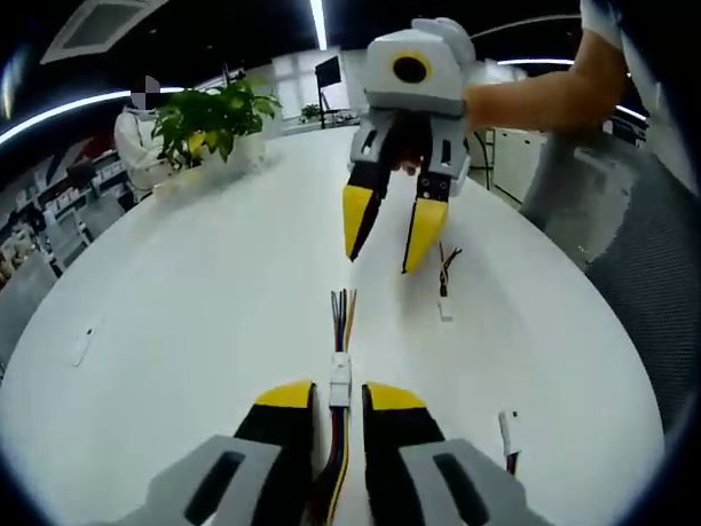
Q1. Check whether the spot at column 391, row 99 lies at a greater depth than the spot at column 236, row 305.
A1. No.

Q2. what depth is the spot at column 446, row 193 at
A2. It's about 143 mm away.

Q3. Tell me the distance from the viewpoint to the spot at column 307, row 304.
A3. Estimated at 182 mm.

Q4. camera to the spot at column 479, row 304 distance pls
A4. About 162 mm.

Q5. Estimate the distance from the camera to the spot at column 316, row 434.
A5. I'd say 102 mm.

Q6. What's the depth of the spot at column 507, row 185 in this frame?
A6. 2383 mm from the camera.

